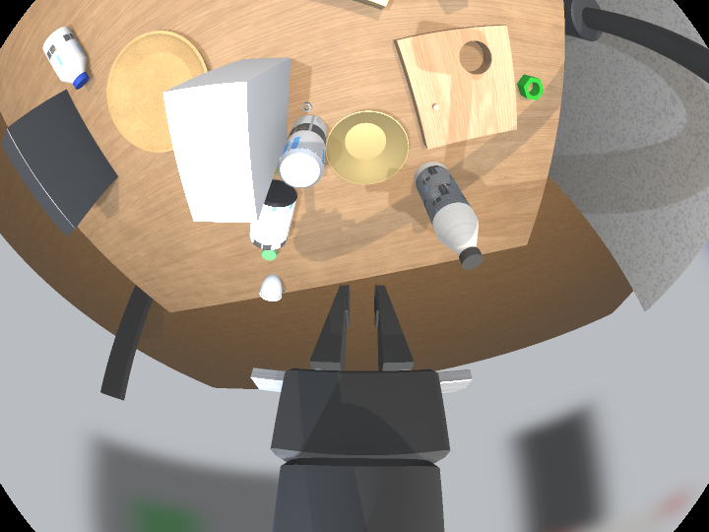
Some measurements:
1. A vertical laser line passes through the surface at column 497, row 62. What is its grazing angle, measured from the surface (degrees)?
90
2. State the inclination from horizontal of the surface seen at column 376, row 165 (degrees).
47
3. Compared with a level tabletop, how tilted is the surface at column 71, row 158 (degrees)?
90
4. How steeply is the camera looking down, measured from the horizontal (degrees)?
39
